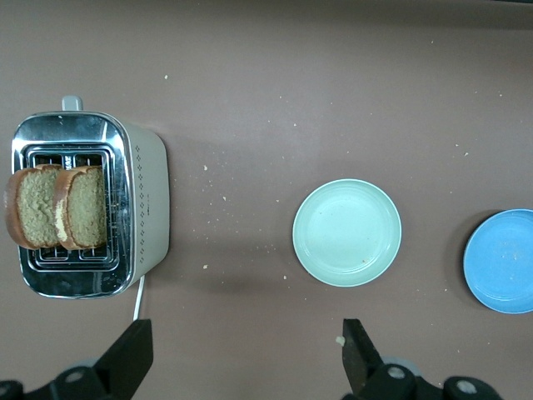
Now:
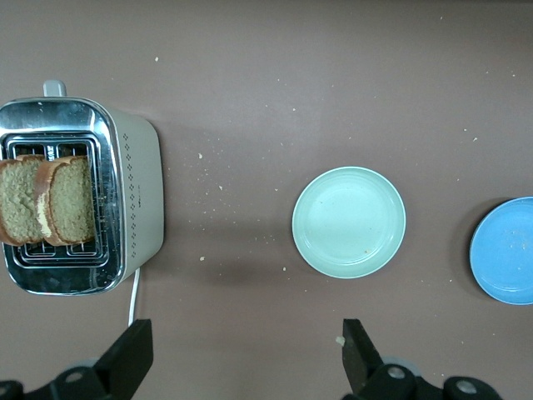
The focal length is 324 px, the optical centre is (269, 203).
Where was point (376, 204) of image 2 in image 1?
[372, 215]
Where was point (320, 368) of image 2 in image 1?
[319, 376]
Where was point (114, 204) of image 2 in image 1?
[125, 211]
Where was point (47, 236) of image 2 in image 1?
[62, 240]
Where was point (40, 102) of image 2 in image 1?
[60, 116]
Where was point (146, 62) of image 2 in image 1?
[156, 79]
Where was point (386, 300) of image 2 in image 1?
[383, 309]
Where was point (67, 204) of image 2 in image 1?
[82, 210]
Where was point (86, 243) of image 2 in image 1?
[96, 249]
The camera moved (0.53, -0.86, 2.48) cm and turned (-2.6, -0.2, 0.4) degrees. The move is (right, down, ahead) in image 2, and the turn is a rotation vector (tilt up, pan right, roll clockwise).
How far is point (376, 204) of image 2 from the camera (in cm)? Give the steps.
Match in image 1: (372, 215)
Lens distortion: small
Without the rotation = (372, 215) rotated by (2.6, 0.2, -0.4) degrees = (373, 200)
Parallax in y = 200 − 204 = -4 px, too small to triangulate
Depth by eye ≈ 56.7 cm
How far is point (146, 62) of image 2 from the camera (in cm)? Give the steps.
Match in image 1: (156, 79)
Lens distortion: small
Without the rotation = (156, 79) rotated by (2.6, 0.2, -0.4) degrees = (154, 63)
Parallax in x = 154 − 146 = 8 px, too small to triangulate
Depth by eye ≈ 54.0 cm
